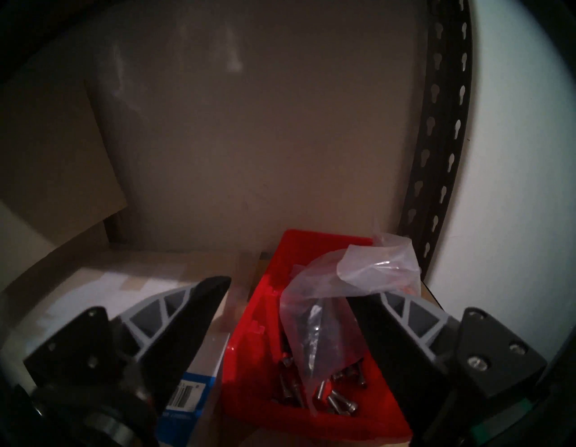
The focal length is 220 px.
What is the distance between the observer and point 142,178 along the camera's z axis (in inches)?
11.65

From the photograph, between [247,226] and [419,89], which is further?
[247,226]

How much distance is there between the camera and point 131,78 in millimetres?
241

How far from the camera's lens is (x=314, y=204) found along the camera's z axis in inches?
11.72

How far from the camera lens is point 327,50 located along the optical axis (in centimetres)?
22.3

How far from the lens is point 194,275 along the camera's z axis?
201mm

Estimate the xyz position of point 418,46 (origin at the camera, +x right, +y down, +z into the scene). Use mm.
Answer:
(153, -204, 210)

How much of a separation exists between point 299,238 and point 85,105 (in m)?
0.30

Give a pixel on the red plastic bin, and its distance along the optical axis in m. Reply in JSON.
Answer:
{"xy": [246, 359], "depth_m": 0.114}

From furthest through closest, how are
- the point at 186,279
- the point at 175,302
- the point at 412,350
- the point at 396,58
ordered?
1. the point at 396,58
2. the point at 186,279
3. the point at 175,302
4. the point at 412,350

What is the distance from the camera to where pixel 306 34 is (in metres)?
0.22

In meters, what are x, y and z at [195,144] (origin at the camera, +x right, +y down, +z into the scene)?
(-0.119, -0.101, 0.275)

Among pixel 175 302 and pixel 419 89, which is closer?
pixel 175 302

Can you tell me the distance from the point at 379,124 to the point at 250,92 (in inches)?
6.27

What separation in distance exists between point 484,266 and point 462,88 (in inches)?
11.60

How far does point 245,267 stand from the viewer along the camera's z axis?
0.22 metres

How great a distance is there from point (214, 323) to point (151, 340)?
9.0 centimetres

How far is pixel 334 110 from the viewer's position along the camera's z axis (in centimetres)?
25.0
